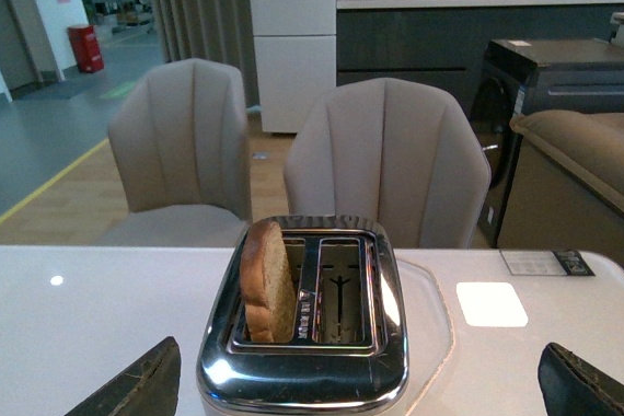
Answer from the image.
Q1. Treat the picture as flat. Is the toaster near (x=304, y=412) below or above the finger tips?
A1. In the picture, the toaster near (x=304, y=412) is below the finger tips.

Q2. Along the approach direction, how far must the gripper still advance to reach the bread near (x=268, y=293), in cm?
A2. I'd say 20.2 centimetres.

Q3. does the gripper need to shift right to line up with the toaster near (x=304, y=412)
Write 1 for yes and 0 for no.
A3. 0

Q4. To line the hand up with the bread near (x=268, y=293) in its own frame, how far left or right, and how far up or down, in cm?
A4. It's 5.1 centimetres to the left and 12.3 centimetres down.

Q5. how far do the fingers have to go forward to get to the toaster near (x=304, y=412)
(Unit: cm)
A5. Still 11.0 centimetres.

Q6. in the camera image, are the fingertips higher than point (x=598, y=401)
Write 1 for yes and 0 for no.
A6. 1.

